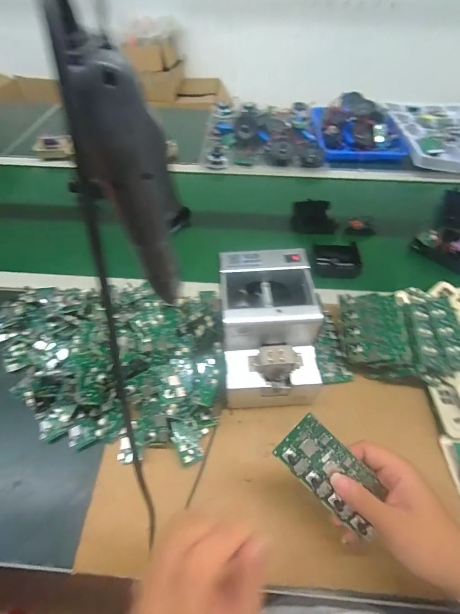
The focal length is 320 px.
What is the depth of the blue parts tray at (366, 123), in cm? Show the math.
Edge pixels: (314, 132), (401, 132)
True size ≈ 26.4 cm
Size in the image = 401 - 314 = 87 px
Depth = focal length × true size / size in the image = 320 × 26.4 / 87 = 97.1 cm
